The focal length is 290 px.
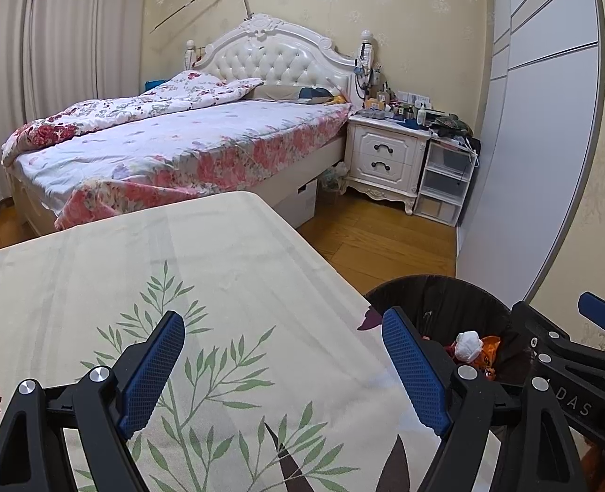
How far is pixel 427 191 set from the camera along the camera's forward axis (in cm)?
173.9

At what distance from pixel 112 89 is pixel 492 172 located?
3.285 m

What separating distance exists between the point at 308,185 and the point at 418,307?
3.880 feet

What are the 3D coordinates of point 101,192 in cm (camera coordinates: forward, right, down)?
(45.9, -39.5, -10.3)

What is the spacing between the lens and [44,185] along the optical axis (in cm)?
56.6

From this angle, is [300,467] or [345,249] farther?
[345,249]

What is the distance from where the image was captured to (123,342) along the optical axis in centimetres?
20.2

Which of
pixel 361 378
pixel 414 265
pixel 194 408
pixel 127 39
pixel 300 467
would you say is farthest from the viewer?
pixel 127 39

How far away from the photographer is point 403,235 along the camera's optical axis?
1.617 meters

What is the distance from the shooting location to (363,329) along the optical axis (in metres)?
0.242

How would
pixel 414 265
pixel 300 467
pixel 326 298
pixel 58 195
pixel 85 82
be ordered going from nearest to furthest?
pixel 300 467 → pixel 326 298 → pixel 58 195 → pixel 414 265 → pixel 85 82

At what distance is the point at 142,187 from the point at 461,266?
133.9cm

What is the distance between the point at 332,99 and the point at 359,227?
98.6 centimetres

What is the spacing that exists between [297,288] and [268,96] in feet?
6.295

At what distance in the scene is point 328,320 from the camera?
24.9 cm

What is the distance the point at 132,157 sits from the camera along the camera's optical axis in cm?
61.3

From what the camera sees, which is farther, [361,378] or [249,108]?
[249,108]

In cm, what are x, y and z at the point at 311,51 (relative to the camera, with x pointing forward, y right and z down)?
(188.2, 9.3, -150.9)

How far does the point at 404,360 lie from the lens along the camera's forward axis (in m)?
0.095

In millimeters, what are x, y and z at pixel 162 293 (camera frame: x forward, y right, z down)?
(258, -137, 48)

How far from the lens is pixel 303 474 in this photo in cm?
13.8

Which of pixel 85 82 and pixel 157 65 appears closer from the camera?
pixel 85 82

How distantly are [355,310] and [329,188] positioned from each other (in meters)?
1.502
